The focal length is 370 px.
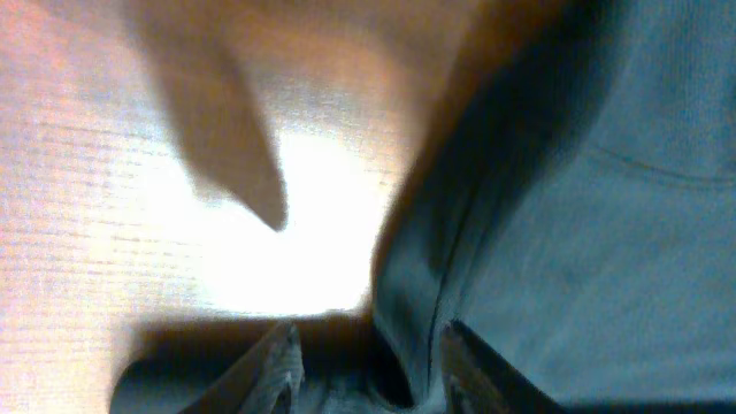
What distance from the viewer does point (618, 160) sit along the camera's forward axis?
11.0 cm

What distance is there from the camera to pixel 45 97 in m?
0.078

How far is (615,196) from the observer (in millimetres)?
118

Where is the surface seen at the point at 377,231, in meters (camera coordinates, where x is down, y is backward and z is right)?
(0.007, -0.115, 0.002)

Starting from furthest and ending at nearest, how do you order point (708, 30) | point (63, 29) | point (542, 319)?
point (542, 319) > point (708, 30) > point (63, 29)

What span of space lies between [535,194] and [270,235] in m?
0.079

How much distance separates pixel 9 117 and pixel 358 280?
0.313ft

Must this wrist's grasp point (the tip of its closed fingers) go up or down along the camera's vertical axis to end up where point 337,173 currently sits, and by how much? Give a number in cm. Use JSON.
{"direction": "up", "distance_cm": 4.3}

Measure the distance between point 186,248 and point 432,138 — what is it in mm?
75

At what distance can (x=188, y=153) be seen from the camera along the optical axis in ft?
0.297

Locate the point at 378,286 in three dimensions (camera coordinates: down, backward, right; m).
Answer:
(0.026, -0.125, 0.003)

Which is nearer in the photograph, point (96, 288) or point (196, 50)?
point (196, 50)

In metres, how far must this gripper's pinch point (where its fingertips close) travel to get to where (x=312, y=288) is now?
0.033

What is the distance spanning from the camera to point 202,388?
0.121 m

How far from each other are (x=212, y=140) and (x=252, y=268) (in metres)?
0.041

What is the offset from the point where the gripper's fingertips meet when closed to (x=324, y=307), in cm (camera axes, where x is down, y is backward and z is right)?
(0.0, -3.2, -1.5)

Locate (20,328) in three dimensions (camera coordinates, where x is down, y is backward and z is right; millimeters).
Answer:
(34, -106, -100)

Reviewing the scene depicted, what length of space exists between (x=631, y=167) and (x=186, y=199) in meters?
0.128

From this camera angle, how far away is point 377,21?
0.085m

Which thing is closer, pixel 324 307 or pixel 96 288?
pixel 96 288

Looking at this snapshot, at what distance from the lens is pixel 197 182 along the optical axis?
0.311 feet

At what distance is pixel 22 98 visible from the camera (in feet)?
0.254

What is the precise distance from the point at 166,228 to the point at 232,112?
38 millimetres

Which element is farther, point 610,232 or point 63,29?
point 610,232

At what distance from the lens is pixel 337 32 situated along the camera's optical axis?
84 mm

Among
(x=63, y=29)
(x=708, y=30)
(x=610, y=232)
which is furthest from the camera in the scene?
(x=610, y=232)

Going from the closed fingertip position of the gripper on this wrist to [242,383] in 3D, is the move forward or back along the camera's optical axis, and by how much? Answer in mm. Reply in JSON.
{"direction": "back", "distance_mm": 32}
